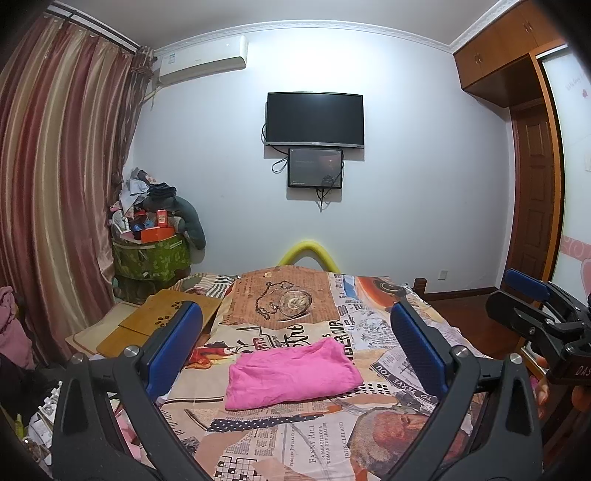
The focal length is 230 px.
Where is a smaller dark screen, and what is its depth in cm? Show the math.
Location: (315, 167)
Endpoints: (288, 166), (341, 169)
Size in the image = sqrt((341 - 288)**2 + (169 - 166)**2) = 53 px
Real size ~ 38.9 cm
Distance = focal length * real size / size in the image = 230 * 38.9 / 53 = 168.8 cm
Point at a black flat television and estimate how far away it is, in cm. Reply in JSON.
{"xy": [315, 119], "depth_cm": 151.0}
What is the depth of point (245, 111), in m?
1.579
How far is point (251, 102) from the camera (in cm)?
156.1
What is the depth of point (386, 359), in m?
0.470
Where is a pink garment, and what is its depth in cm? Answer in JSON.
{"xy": [290, 374], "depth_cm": 40.9}
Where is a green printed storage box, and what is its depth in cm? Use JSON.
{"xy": [151, 257], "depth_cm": 138.5}
